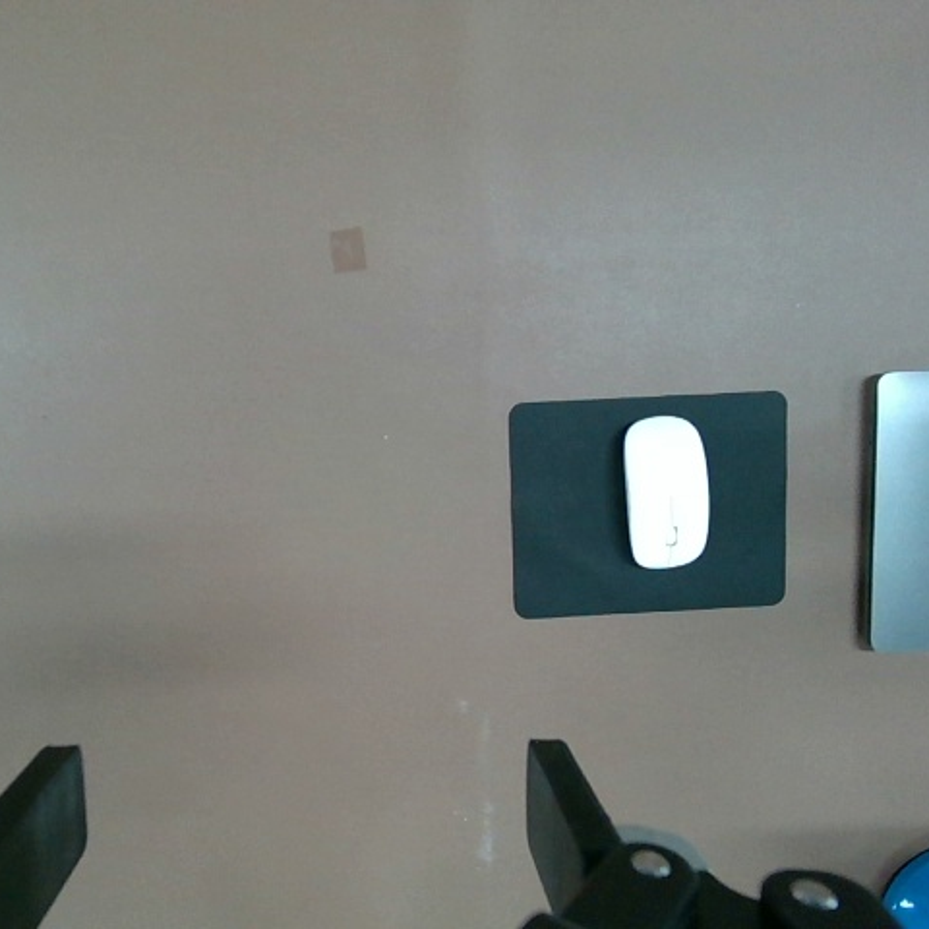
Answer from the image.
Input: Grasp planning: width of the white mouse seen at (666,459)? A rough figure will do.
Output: 6cm
